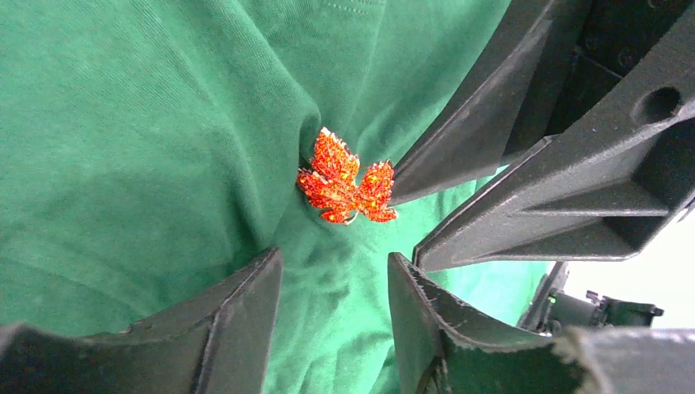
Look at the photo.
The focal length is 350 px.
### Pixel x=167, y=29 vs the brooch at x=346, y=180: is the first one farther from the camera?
no

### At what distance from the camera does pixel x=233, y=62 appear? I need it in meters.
roughly 0.12 m

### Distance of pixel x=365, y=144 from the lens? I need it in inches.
roughly 7 in

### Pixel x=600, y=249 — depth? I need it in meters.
roughly 0.12 m

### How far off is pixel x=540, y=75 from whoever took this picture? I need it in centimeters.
roughly 13 cm

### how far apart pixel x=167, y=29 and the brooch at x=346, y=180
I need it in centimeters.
roughly 8 cm

